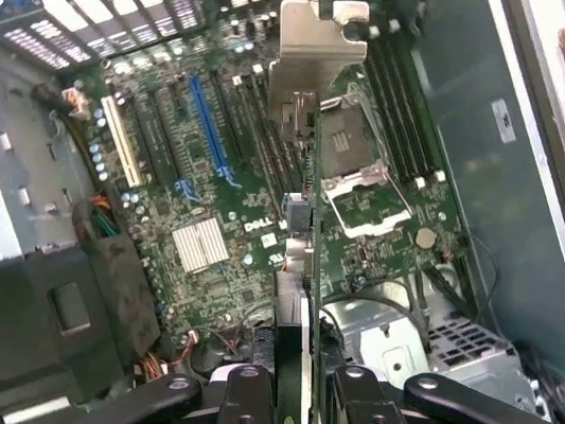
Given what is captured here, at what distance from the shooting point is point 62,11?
11.59 inches

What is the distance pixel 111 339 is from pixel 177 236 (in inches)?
4.98

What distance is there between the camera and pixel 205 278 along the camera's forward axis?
0.401 meters

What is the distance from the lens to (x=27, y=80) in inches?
13.00

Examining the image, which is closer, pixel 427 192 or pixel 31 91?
pixel 31 91

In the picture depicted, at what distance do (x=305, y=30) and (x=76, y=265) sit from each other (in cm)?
23.0

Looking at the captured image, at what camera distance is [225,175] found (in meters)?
0.395

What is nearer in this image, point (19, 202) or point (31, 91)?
point (19, 202)

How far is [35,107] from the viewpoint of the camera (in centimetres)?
33.1

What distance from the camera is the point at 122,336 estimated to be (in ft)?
0.977

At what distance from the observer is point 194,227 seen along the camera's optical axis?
15.43 inches

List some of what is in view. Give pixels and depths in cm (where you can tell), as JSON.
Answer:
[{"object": "gpu", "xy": [297, 275]}, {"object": "motherboard", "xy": [202, 243], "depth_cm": 39.3}]

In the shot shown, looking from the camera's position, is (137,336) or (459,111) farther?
(459,111)

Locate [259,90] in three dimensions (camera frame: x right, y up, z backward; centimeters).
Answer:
(-2.2, 11.5, -39.7)

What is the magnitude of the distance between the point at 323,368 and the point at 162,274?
0.310m

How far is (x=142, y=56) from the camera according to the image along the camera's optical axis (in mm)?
392

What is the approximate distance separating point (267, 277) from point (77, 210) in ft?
0.586

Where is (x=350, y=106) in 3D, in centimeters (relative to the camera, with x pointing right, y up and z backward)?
(6.5, 10.1, -40.2)
